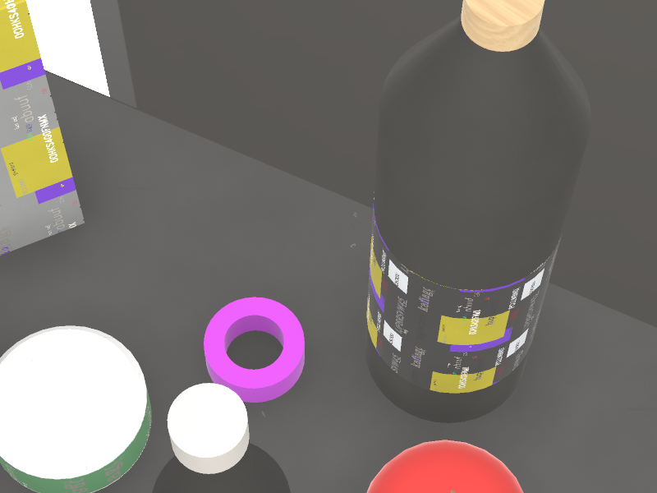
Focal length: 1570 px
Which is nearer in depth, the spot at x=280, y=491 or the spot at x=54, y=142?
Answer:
spot at x=280, y=491
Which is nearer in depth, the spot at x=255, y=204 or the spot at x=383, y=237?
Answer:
spot at x=383, y=237
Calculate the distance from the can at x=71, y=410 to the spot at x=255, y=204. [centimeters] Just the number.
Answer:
17.1
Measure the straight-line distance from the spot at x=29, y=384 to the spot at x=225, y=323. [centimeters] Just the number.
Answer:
10.9
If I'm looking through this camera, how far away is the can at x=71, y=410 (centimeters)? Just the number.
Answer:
80.0
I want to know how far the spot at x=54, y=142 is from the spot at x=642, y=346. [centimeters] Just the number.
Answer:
33.4
